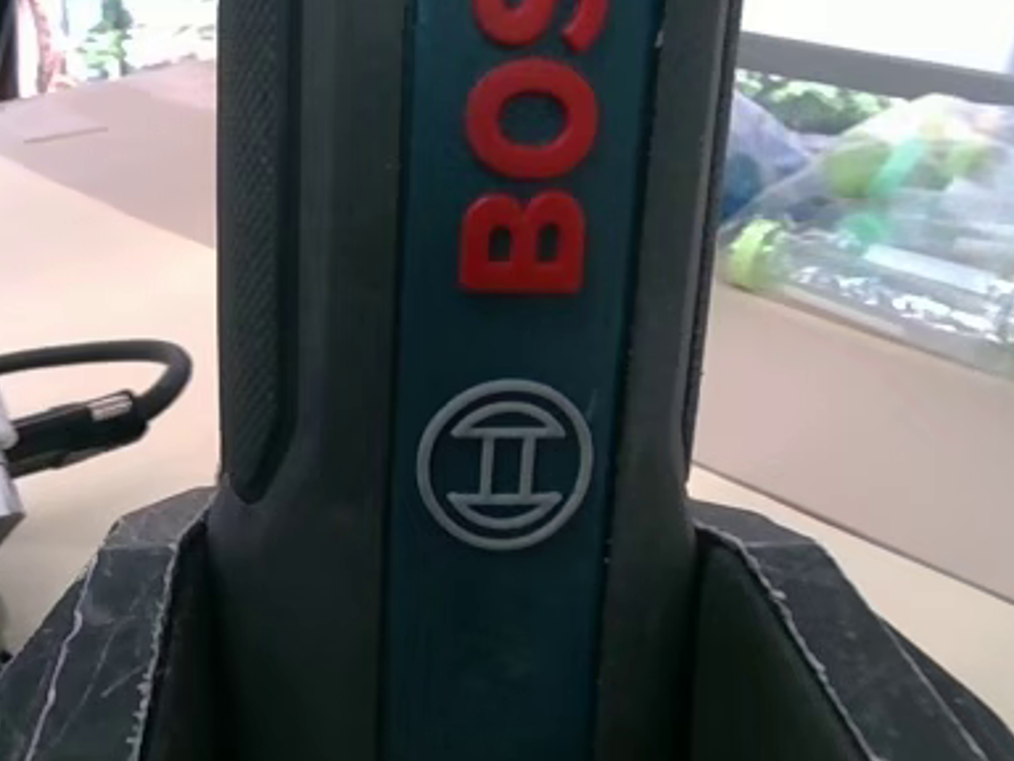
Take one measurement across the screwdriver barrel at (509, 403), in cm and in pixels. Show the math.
Physical size ≈ 3.2 cm
Edges: (222, 399), (692, 407)
Size in the image = √((692 - 222)² + (407 - 399)²) = 470 px
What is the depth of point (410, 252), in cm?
6.4
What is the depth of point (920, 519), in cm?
33.5
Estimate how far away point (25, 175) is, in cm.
62.8
